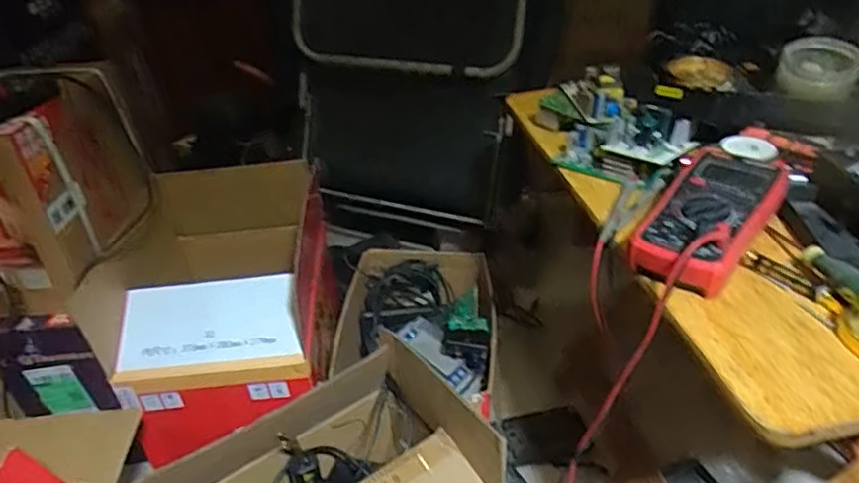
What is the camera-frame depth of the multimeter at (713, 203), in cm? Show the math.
Edge pixels: (746, 160), (662, 281)
Real size across the view ≈ 13.9 cm
Apparent size = √((746 − 662)² + (281 − 160)²) = 147 px
Focal length ≈ 610 px
Depth = focal length × real size / apparent size = 610 × 13.9 / 147 = 57.7 cm
